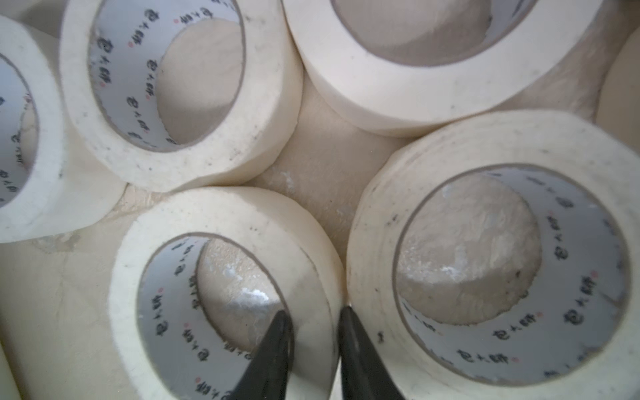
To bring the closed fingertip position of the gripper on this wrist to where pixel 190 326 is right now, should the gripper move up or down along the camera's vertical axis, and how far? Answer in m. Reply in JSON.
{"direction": "down", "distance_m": 0.019}

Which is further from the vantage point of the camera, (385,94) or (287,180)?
(287,180)

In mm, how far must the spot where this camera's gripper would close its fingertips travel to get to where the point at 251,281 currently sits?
61

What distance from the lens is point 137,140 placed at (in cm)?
11.0

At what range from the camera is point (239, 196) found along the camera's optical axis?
9.0 centimetres

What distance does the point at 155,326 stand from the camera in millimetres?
110

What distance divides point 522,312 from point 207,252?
177 millimetres

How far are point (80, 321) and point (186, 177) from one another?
0.158 m

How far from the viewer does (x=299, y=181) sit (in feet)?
0.434

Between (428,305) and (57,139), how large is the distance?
0.692 feet

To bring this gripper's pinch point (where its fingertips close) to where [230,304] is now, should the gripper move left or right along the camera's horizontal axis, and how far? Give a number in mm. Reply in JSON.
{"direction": "left", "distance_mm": 55}

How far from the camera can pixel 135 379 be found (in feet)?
0.338

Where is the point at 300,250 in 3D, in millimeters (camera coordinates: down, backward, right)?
(18, -84, -6)

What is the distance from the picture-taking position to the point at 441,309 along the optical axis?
4.88 inches

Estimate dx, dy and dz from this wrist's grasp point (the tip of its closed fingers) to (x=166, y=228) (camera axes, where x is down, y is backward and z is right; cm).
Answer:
(-3.8, -0.2, -6.5)

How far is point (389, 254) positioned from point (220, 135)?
87mm

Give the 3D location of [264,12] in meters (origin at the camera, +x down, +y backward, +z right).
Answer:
(-0.072, -0.094, -0.022)

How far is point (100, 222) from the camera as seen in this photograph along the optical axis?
0.156m

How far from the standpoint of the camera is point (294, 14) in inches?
3.60

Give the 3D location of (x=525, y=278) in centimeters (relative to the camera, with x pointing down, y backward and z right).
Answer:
(3.9, -11.7, 10.9)

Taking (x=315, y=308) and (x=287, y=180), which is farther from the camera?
(x=287, y=180)

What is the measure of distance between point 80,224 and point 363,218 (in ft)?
0.593

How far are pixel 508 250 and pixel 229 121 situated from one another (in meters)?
0.151

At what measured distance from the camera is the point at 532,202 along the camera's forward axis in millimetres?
110
